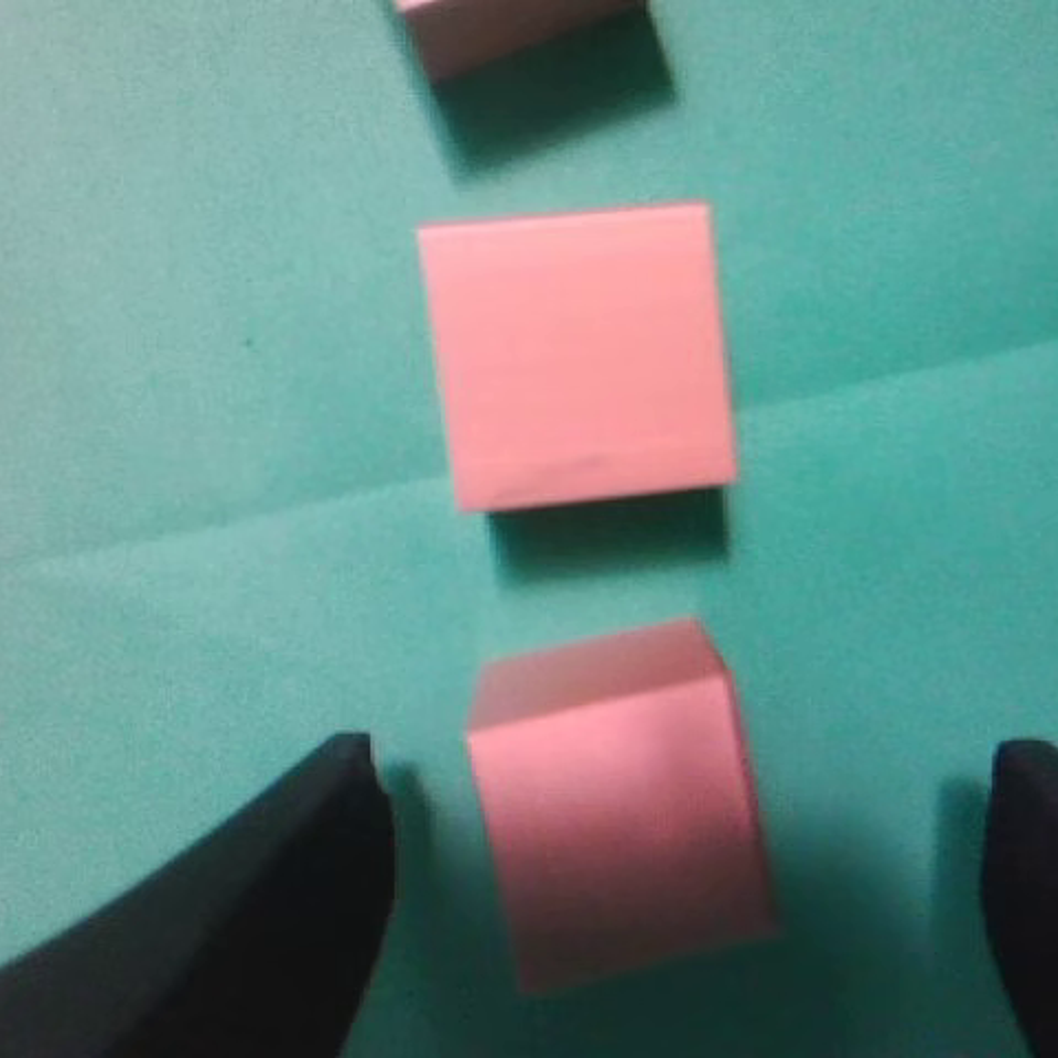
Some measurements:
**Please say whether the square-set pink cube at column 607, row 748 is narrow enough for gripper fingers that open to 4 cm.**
yes

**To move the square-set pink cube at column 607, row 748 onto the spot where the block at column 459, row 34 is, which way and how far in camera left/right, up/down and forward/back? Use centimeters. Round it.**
2 to the left, 8 up and 0 forward

